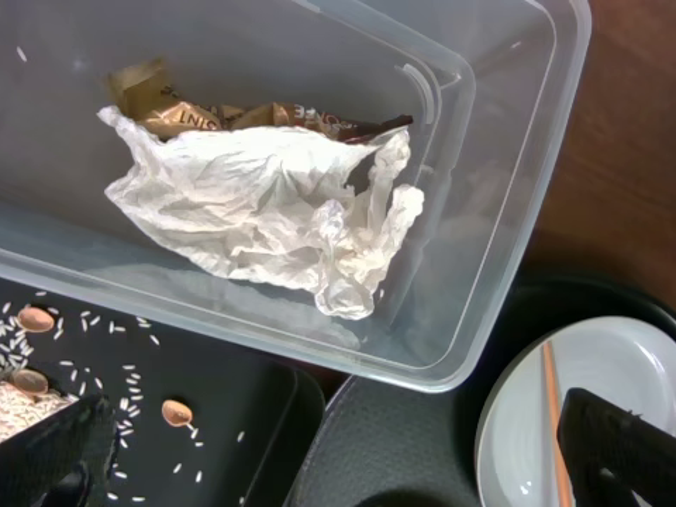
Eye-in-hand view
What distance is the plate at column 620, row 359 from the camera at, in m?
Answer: approx. 0.337 meters
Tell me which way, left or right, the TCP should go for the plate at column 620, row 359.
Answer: right
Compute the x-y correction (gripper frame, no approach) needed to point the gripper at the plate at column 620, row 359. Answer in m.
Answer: right: 0.207 meters; down: 0.146 meters
